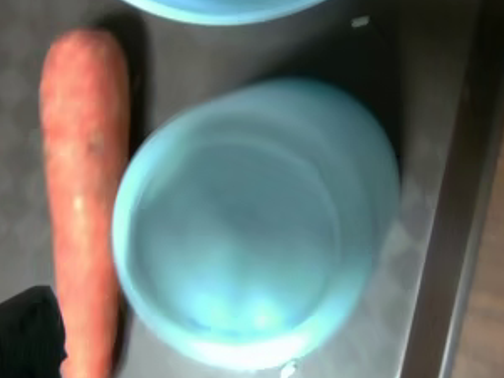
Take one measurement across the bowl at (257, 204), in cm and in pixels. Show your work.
True size ≈ 5.7 cm
Edges: (127, 167), (372, 267)
Apparent size = √((372 − 127)² + (267 − 167)²) = 265 px
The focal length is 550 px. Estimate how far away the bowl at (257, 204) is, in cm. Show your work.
Depth = focal length × true size / apparent size = 550 × 5.7 / 265 = 11.8 cm
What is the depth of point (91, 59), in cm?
17.7
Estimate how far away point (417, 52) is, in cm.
18.9
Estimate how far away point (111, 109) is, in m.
0.178
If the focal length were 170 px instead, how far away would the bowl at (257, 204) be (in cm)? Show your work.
Depth = focal length × true size / apparent size = 170 × 5.7 / 265 = 3.7 cm
